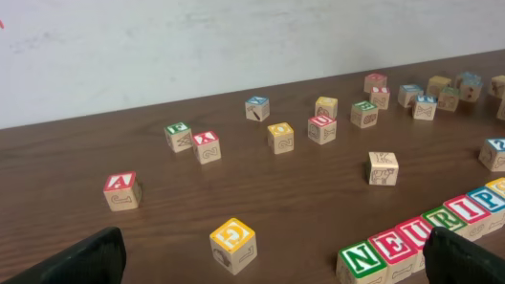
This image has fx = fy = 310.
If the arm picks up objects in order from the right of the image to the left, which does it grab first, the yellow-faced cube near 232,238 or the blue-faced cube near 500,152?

the blue-faced cube

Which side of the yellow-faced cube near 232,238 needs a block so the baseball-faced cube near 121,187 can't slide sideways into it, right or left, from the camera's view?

left

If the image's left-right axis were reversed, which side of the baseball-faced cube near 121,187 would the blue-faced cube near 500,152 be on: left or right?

left

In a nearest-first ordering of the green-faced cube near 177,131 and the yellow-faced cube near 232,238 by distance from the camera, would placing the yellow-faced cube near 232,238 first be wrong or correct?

correct

